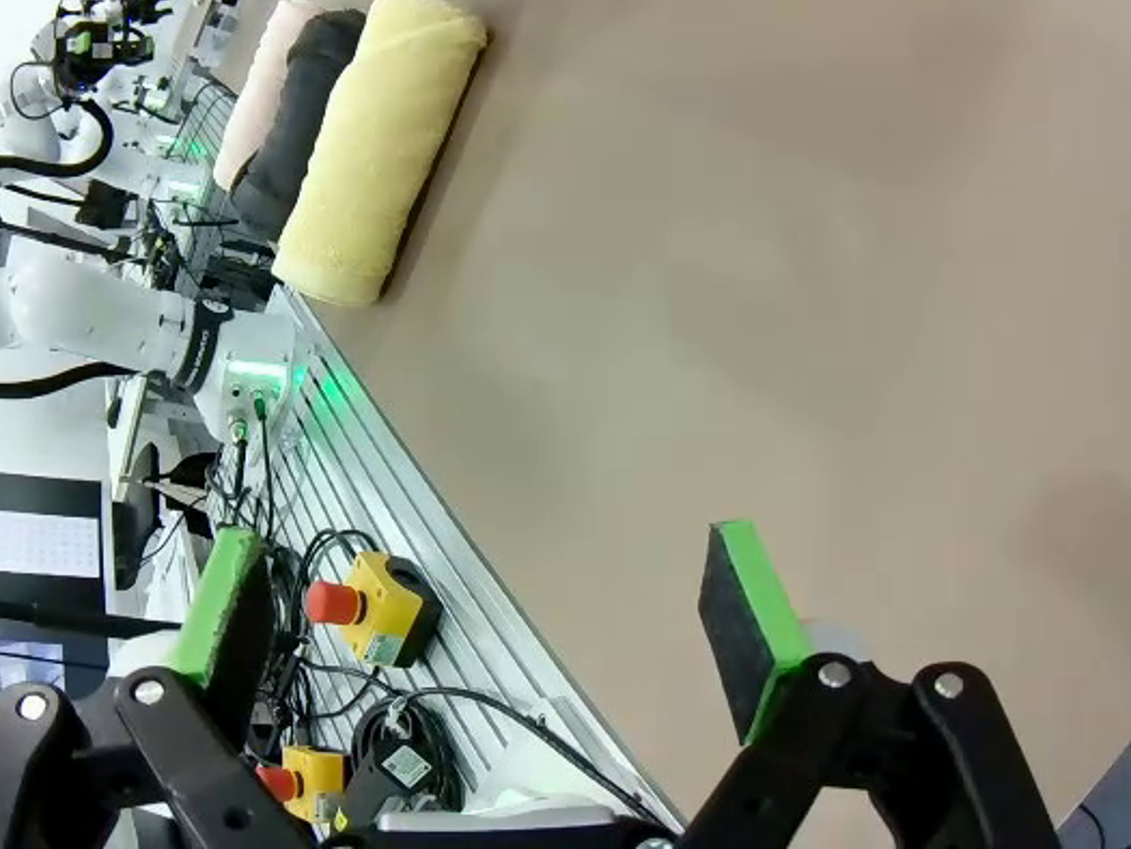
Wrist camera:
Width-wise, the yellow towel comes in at 7.8 cm.
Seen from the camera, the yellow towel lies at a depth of 47.6 cm.
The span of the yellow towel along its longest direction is 20.8 cm.
